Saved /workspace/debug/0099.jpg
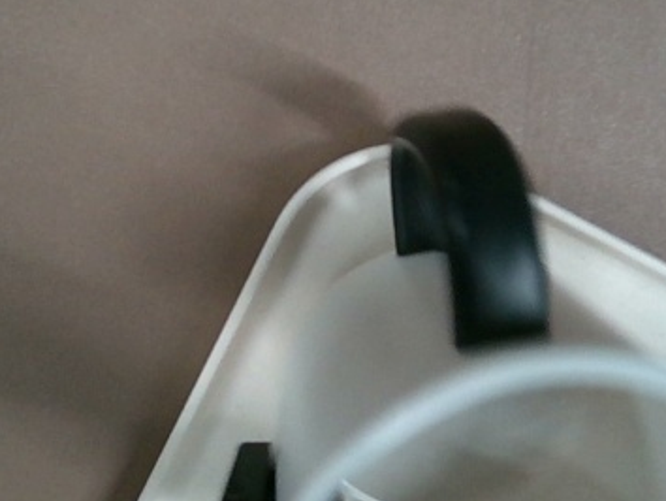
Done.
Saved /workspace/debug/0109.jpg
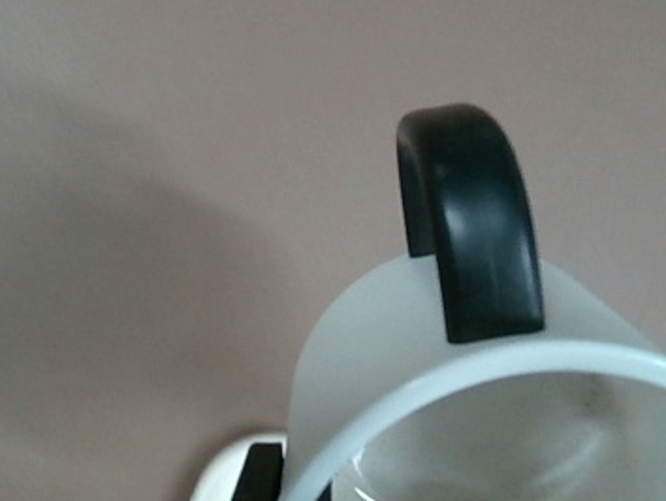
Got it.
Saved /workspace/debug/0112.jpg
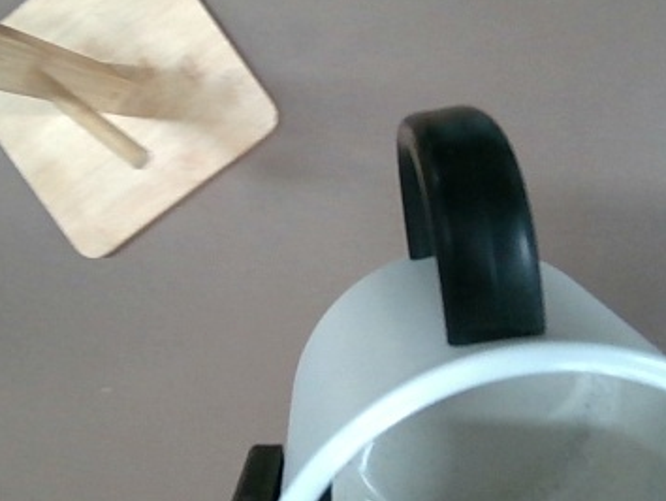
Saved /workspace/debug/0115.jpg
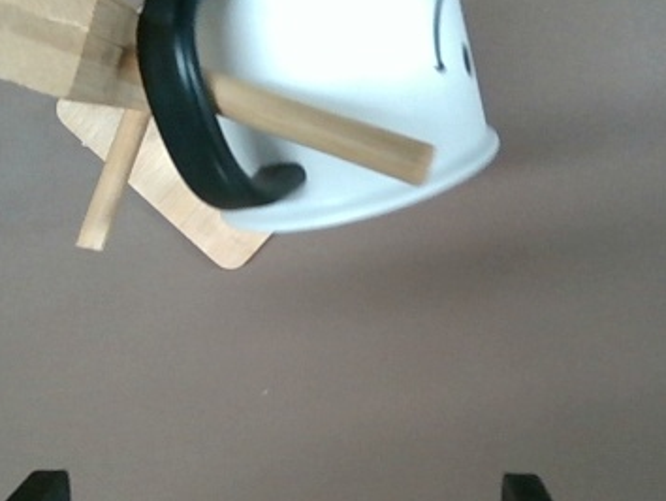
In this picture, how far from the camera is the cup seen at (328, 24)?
18 centimeters.
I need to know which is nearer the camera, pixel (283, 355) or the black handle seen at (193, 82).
The black handle seen at (193, 82).
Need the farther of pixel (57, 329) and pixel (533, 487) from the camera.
Pixel (57, 329).
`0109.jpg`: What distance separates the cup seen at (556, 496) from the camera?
18 centimeters.
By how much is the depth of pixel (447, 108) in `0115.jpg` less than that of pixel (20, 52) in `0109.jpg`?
10 centimeters.
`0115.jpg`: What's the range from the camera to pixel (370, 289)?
50 centimeters.
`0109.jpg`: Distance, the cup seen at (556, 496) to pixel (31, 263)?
22 centimeters.
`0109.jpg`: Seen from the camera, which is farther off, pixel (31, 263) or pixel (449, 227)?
Pixel (31, 263).
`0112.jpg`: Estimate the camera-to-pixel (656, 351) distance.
11 centimeters.
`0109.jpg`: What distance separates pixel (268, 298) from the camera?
32 centimeters.
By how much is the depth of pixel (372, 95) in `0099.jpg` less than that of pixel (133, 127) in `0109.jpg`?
13 centimeters.
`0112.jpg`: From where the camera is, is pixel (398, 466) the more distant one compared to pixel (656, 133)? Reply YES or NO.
NO.
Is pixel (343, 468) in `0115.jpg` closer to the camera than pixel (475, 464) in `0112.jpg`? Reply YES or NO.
NO.
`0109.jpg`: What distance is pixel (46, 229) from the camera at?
30 centimeters.
